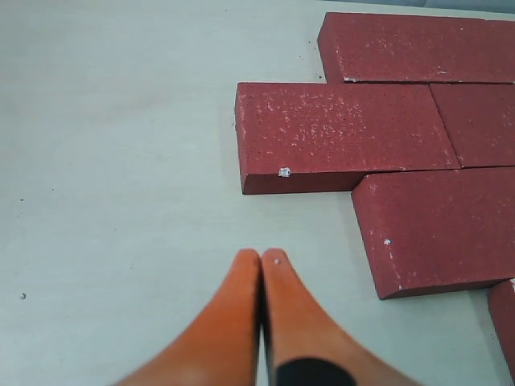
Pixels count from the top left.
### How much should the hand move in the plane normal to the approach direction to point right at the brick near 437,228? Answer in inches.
In gripper coordinates, pointing the fingers straight at the brick near 437,228 calls for a shift of 7.0 in right and 4.6 in down.

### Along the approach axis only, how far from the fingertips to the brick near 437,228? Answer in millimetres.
The approach depth from the fingertips to the brick near 437,228 is about 251 mm.

